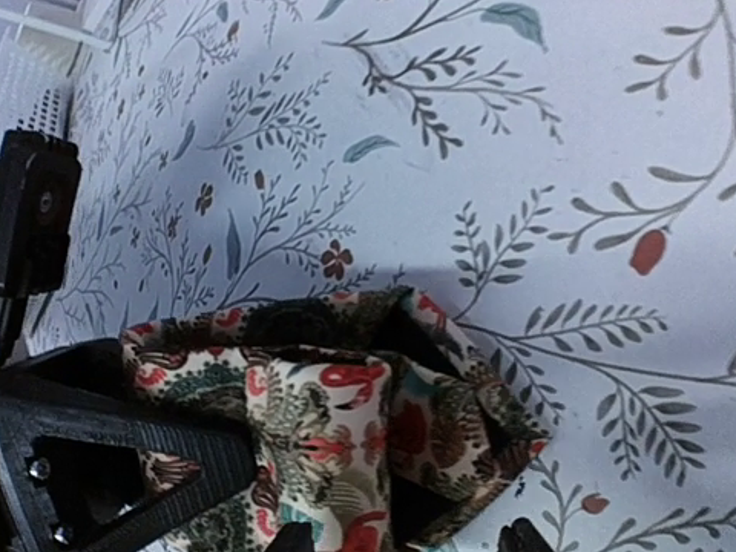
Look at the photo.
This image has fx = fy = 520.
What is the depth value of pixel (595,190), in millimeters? About 116 mm
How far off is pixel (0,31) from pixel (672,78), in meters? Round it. About 0.93 m
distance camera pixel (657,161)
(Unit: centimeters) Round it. About 11 cm
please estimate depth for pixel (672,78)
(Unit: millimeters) About 103 mm
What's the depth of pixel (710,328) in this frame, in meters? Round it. About 0.09 m
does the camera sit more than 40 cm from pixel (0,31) Yes
